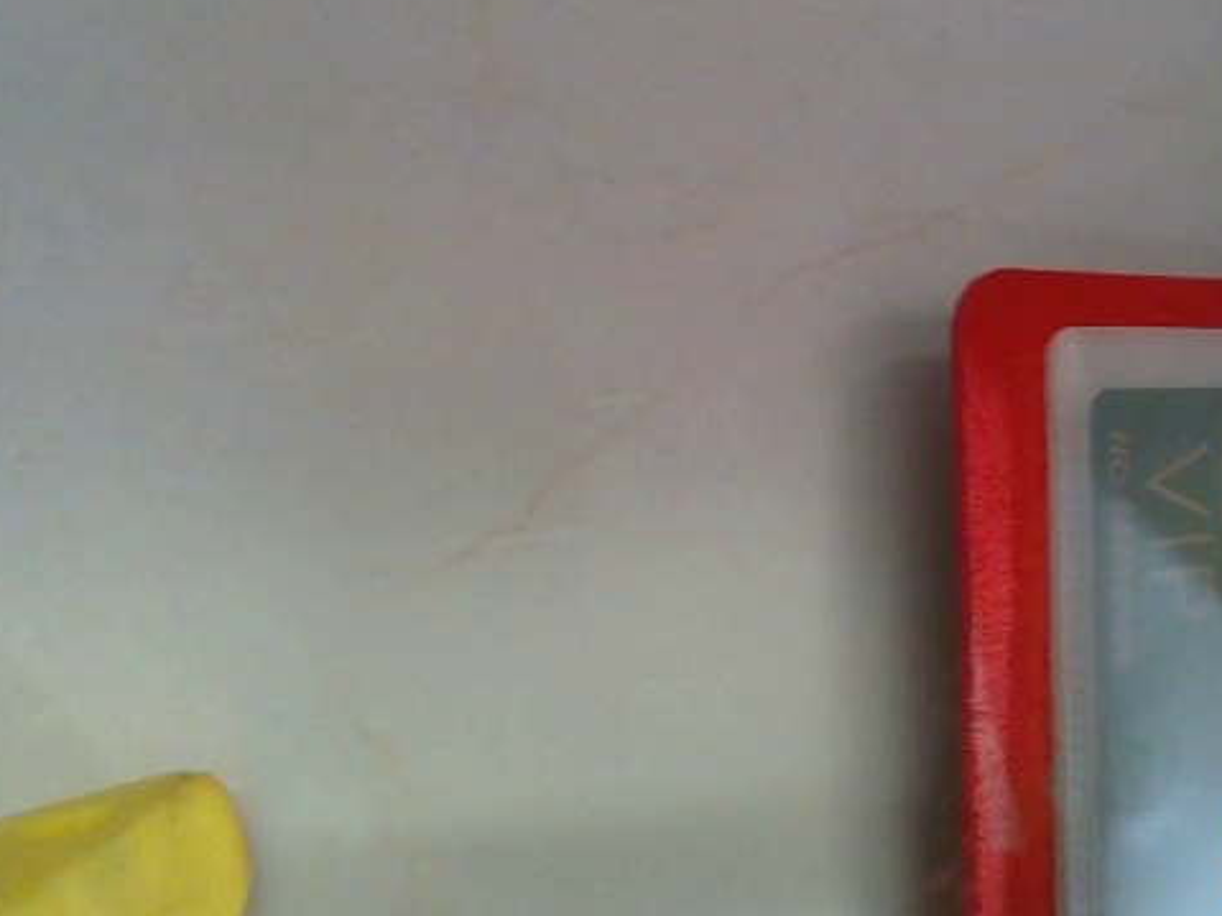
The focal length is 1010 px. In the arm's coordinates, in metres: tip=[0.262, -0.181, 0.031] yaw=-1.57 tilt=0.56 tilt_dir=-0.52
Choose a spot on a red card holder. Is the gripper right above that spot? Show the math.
Red card holder: pixel (1014, 310)
Where the gripper would land: (690, 774)
Offset right in the image ≈ 0.031 m
Offset up in the image ≈ 0.049 m
Image right, in the arm's axes = (cos(yaw), sin(yaw)) = (cos(-1.57), sin(-1.57)) = (0.001, -1.000)
Image up, in the arm's axes = (-sin(yaw), cos(yaw)) = (1.000, 0.001)
Move = offset right × image right + offset up × image up = 0.031 × (0.001, -1.000) + 0.049 × (1.000, 0.001) = (0.049, -0.031) m
New position = tip + move = (0.262, -0.181) + (0.049, -0.031) = (0.311, -0.212) m
Distance to move = √(0.049² + (-0.031)²) = 0.058 m
Lined up (within 0.02 m)? 0.058 ≥ 0.02, so no
